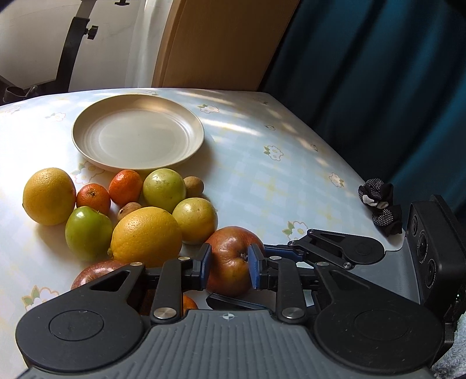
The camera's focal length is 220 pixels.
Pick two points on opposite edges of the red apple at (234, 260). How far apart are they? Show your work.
Real span ≈ 5.3 cm
Opposite edges: (234, 226), (236, 296)
Apparent span = √((236 - 234)² + (296 - 226)²) = 70 px
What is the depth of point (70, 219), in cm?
14.0
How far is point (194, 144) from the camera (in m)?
0.288
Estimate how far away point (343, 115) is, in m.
0.521
